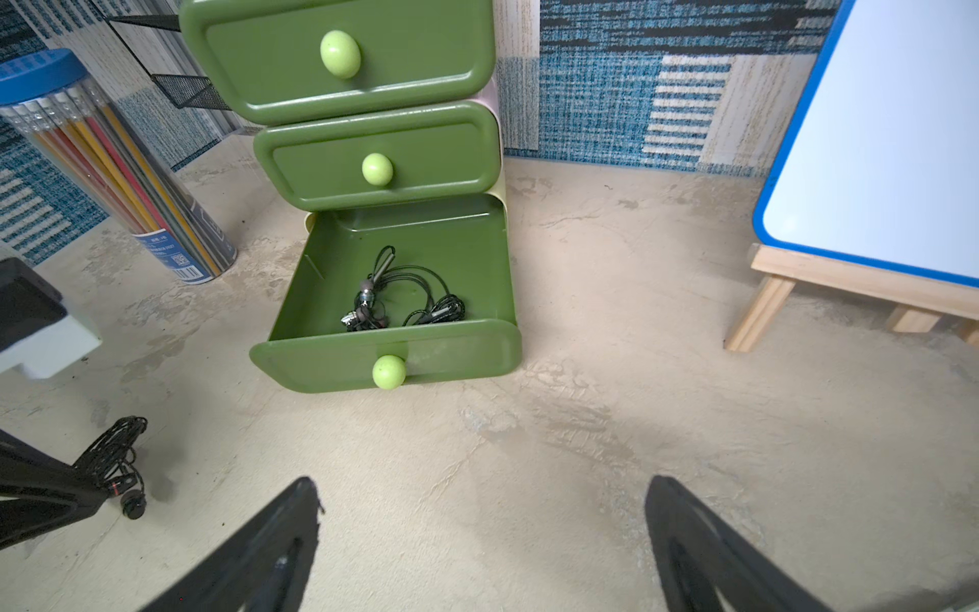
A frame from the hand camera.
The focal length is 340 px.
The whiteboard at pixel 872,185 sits 26 cm from the gripper's fingertips.
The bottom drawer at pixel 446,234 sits 33 cm from the gripper's fingertips.
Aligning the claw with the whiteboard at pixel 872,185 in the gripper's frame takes 22 cm to the right and 6 cm up.
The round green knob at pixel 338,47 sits 25 cm from the gripper's fingertips.
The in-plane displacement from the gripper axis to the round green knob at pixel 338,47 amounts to 9 cm to the left and 13 cm up.
